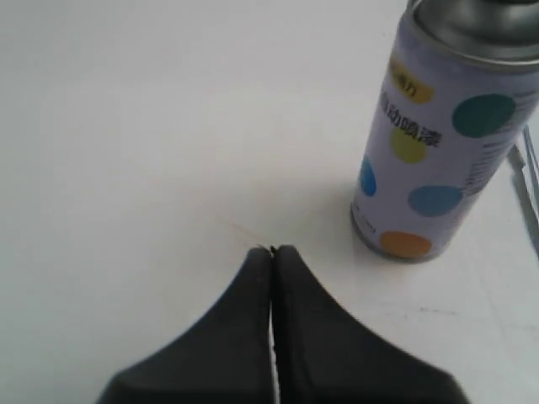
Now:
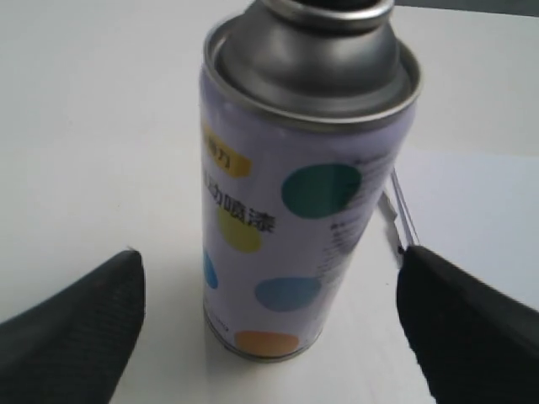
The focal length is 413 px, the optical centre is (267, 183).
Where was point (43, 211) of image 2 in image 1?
[229, 138]
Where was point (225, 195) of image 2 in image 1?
[403, 118]
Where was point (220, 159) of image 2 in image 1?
[407, 90]
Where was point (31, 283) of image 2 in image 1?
[227, 186]
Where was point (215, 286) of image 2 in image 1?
[371, 193]
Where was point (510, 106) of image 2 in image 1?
out of view
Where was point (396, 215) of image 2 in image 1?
[524, 164]
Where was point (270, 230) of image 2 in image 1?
[436, 145]
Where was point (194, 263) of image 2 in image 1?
[345, 186]
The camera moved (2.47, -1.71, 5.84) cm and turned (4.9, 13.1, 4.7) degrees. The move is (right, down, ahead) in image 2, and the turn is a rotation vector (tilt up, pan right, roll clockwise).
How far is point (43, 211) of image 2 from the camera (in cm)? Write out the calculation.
Same point in image 1: (229, 138)
Lens distortion: small
Corrected for the turn = (229, 138) rotated by (-4.9, -13.1, -4.7) degrees = (128, 180)
Disparity in x = 128 - 43 = 85 px
Pixels from centre = 128 - 267 = -139 px
Depth = (focal length * move right - pixels from centre * move ahead) / disparity = (413 * 2.47 - (-139) * 5.84) / 85 = (1020.11 - (-811.76)) / 85 = 1831.87 / 85 = 21.6 cm
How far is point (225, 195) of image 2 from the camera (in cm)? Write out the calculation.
Same point in image 1: (403, 118)
Lens distortion: small
Corrected for the turn = (403, 118) rotated by (-4.9, -13.1, -4.7) degrees = (299, 149)
Disparity in x = 299 - 225 = 74 px
Pixels from centre = 299 - 267 = 32 px
Depth = (focal length * move right - pixels from centre * move ahead) / disparity = (413 * 2.47 - 32 * 5.84) / 74 = (1020.11 - 186.88) / 74 = 833.23 / 74 = 11.3 cm
